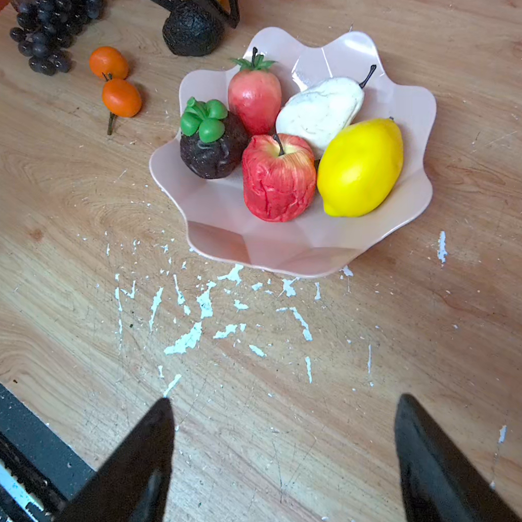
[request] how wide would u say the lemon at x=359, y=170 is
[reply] Maybe 3 in.
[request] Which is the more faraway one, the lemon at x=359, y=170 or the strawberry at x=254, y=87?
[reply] That's the strawberry.
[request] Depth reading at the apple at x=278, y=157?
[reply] 11 in or so.
